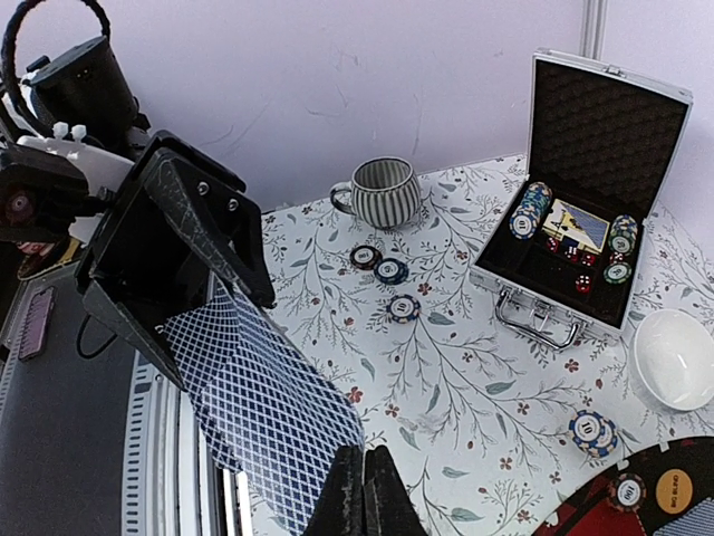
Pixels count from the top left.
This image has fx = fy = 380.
Question: The white bowl or the open silver-edged case, farther from camera?
A) the white bowl B) the open silver-edged case
Answer: B

Question: Width across the striped mug, please.
A) 0.063 m B) 0.177 m C) 0.105 m
Answer: C

Question: What's the camera's distance to the striped mug?
A) 0.500 m B) 0.301 m
Answer: A

